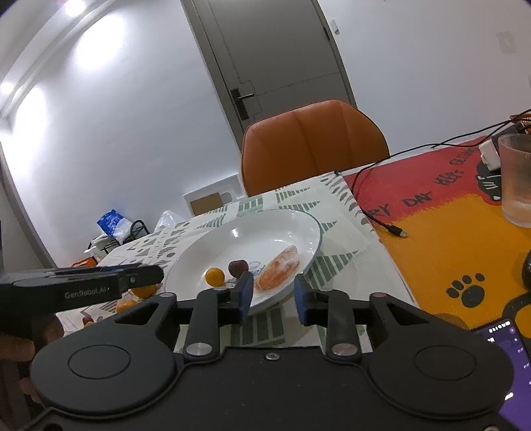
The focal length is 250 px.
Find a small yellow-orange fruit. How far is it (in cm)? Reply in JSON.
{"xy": [214, 277], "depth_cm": 29.6}
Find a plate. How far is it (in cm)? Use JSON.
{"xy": [199, 258], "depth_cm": 34.7}
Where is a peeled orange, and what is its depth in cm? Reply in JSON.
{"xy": [279, 267], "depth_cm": 26.8}
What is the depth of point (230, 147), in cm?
167.0
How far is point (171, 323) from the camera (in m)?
0.08
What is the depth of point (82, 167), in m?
1.67
